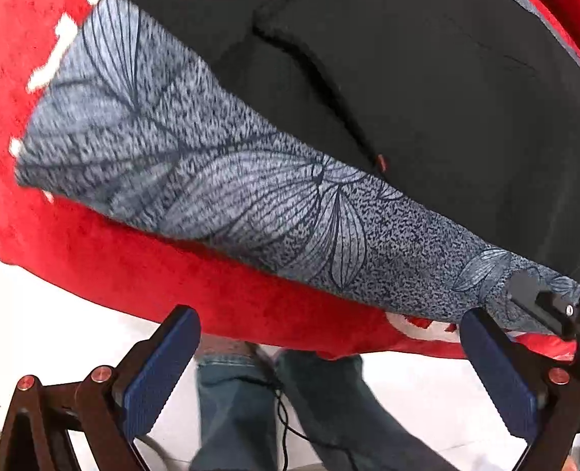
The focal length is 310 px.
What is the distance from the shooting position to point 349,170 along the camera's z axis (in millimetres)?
124

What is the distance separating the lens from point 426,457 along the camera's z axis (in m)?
0.29

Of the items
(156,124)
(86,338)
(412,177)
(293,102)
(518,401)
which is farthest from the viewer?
(86,338)

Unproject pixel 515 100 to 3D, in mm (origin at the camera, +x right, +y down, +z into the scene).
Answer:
(161, -97, 168)

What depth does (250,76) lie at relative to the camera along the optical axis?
10.1cm

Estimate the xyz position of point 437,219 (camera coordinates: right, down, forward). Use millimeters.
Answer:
(75, -8, 148)

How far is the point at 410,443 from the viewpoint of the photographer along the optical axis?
12.51 inches

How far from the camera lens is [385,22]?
125 millimetres

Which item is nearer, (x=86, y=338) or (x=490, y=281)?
(x=490, y=281)

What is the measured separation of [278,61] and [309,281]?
8.6cm

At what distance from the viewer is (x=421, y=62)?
0.14 m

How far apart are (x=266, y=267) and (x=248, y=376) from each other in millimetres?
440

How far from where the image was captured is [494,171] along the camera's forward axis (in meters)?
0.16

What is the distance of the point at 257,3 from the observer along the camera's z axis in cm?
9.3

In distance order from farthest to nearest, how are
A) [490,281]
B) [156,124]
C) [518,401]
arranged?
[490,281], [156,124], [518,401]

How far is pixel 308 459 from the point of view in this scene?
25.76 inches

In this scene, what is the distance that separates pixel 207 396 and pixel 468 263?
0.46 metres

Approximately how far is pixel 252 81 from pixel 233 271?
0.280 feet

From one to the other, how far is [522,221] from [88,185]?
0.783 ft

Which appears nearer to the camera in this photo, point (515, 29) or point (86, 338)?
point (515, 29)

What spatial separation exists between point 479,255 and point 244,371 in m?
0.44

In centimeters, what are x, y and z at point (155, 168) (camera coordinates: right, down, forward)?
(-3.9, -1.8, 8.3)

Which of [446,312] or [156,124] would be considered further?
[446,312]
